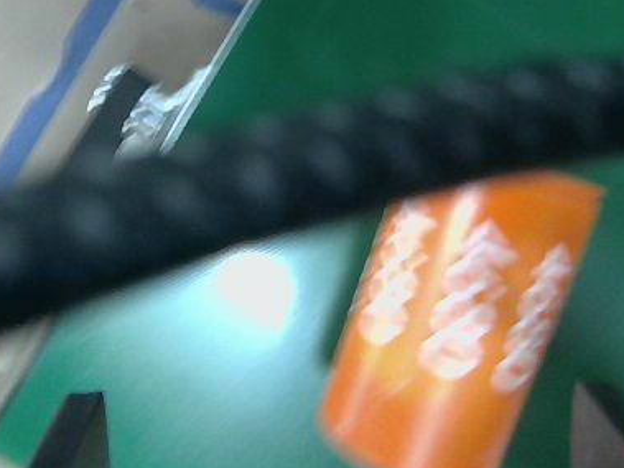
how should u move the fingers to reach the smooth orange cylinder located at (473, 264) (side, height, depth)
Answer: right: 34 mm, up: 23 mm, forward: 24 mm
